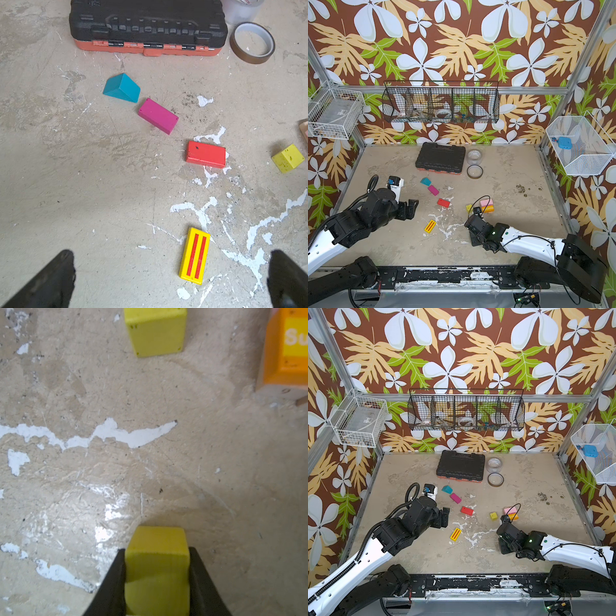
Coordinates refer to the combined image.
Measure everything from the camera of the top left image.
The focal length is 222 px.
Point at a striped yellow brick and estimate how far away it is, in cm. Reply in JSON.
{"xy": [195, 255], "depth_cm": 28.6}
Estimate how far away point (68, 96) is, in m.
0.355
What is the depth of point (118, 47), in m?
0.378
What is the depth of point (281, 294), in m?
0.085
